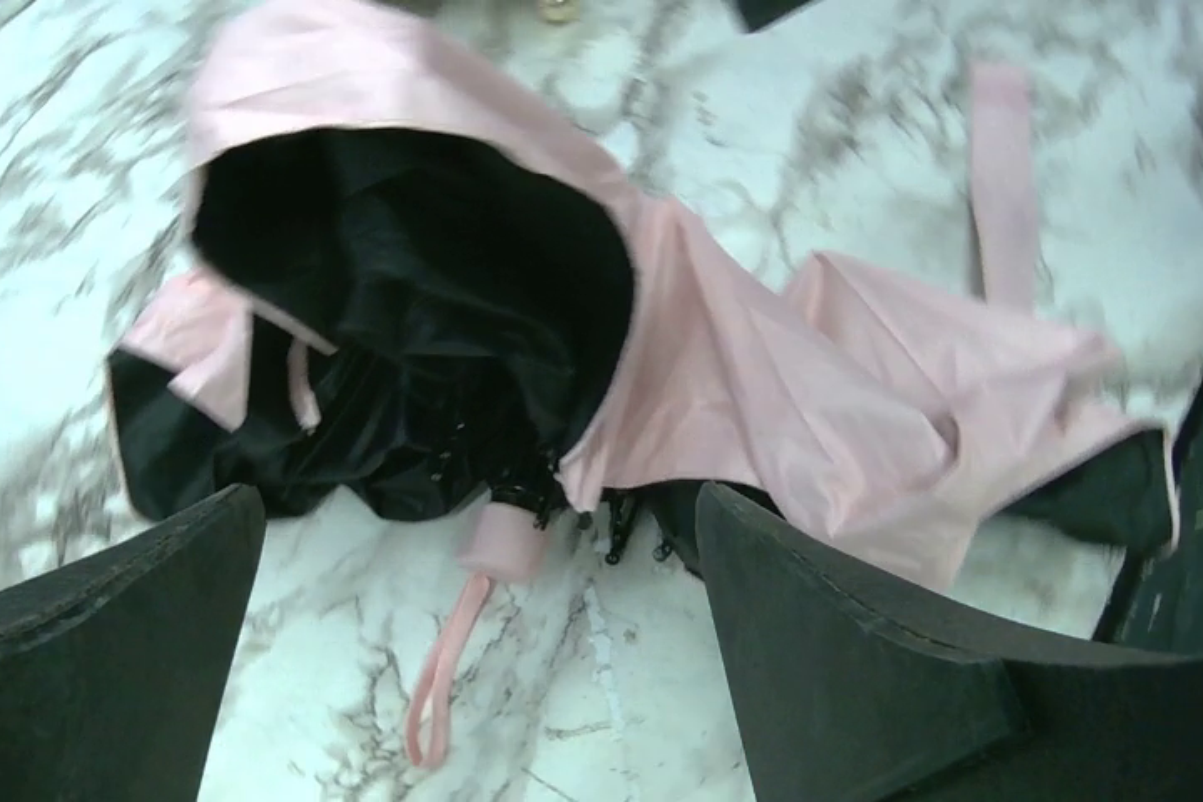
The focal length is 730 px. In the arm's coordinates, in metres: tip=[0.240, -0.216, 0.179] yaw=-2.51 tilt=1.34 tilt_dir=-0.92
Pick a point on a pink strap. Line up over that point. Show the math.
Pink strap: at (999, 117)
Spot straight below the gripper: (532, 635)
Gap right in the picture ≈ 0.260 m
Gap up in the picture ≈ 0.264 m
Picture right, in the arm's axes = (cos(yaw), sin(yaw)) = (cos(-2.51), sin(-2.51)) = (-0.807, -0.590)
Picture up, in the arm's axes = (-sin(yaw), cos(yaw)) = (0.590, -0.807)
Move = gap right × picture right + gap up × picture up = 0.260 × (-0.807, -0.590) + 0.264 × (0.590, -0.807) = (-0.054, -0.366) m
Target = tip + move = (0.240, -0.216) + (-0.054, -0.366) = (0.186, -0.582) m
Length of the move = √((-0.054)² + (-0.366)²) = 0.370 m
Lined up to begin with (within 0.02 m)? 0.370 ≥ 0.02, so no
